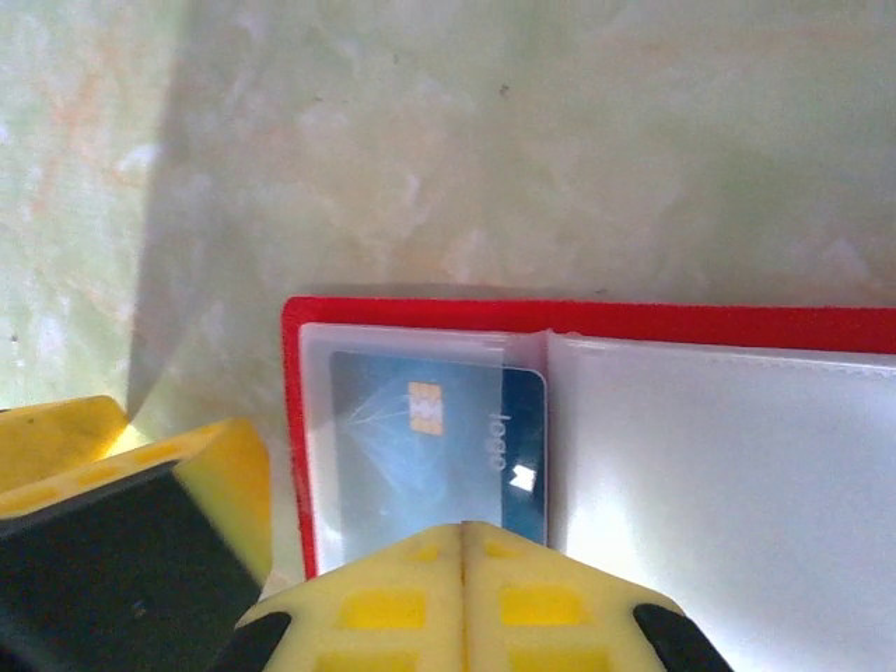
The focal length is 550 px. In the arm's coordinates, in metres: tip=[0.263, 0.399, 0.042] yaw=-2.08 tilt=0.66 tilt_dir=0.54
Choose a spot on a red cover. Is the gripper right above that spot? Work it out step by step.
Red cover: at (847, 329)
Where the gripper would land: (522, 503)
Gap right in the picture ≈ 0.052 m
Gap up in the picture ≈ 0.037 m
Picture right, in the arm's axes = (cos(yaw), sin(yaw)) = (cos(-2.08), sin(-2.08)) = (-0.487, -0.873)
Picture up, in the arm's axes = (-sin(yaw), cos(yaw)) = (0.873, -0.487)
Move = gap right · picture right + gap up · picture up = 0.052 · (-0.487, -0.873) + 0.037 · (0.873, -0.487) = (0.007, -0.063) m
Target = tip + move = (0.263, 0.399) + (0.007, -0.063) = (0.270, 0.336) m
Distance to move = √(0.007² + (-0.063)²) = 0.063 m
Lined up (within 0.02 m)? 0.063 ≥ 0.02, so no
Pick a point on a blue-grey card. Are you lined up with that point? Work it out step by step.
Blue-grey card: at (440, 440)
Where the gripper would land: (522, 503)
Gap right in the picture ≈ -0.021 m
Gap up in the picture ≈ 0.010 m
Picture right, in the arm's axes = (cos(yaw), sin(yaw)) = (cos(-2.08), sin(-2.08)) = (-0.487, -0.873)
Picture up, in the arm's axes = (-sin(yaw), cos(yaw)) = (0.873, -0.487)
Move = gap right · picture right + gap up · picture up = -0.021 · (-0.487, -0.873) + 0.010 · (0.873, -0.487) = (0.019, 0.013) m
Target = tip + move = (0.263, 0.399) + (0.019, 0.013) = (0.282, 0.412) m
Distance to move = √(0.019² + 0.013²) = 0.023 m
Lined up (within 0.02 m)? 0.023 ≥ 0.02, so no
